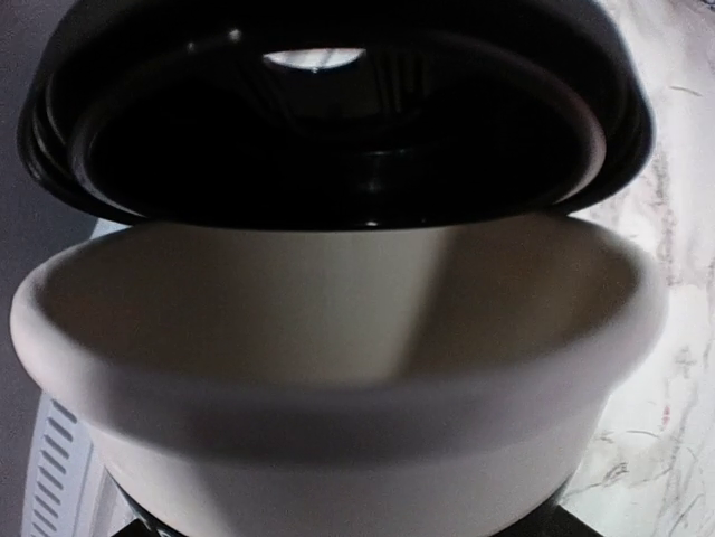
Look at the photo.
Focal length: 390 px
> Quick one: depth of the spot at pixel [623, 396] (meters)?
approximately 0.128 m
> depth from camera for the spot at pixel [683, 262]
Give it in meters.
approximately 0.133 m
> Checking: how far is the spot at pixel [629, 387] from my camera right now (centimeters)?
approximately 12.8 cm
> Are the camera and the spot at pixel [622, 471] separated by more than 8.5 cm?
yes
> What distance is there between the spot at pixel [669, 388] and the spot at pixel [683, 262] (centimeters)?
approximately 5.9 cm
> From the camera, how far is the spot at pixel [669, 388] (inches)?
approximately 5.0 in
